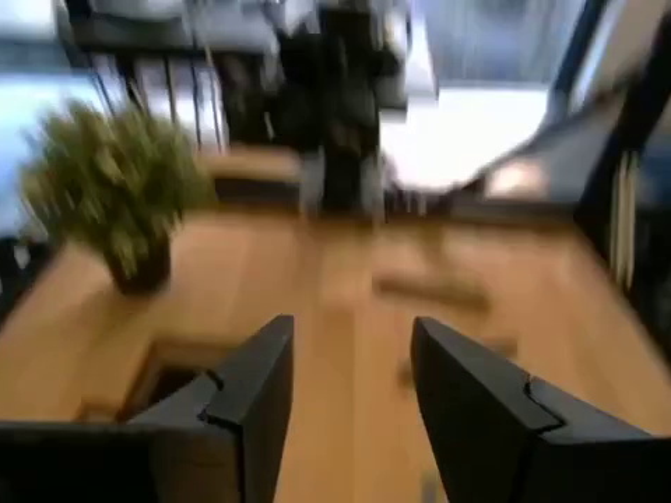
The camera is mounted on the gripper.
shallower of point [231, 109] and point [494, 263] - Point [231, 109]
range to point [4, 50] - 291.0 centimeters
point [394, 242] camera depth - 62.9 centimeters
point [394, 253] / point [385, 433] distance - 26.0 centimeters
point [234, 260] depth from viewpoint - 57.7 centimeters
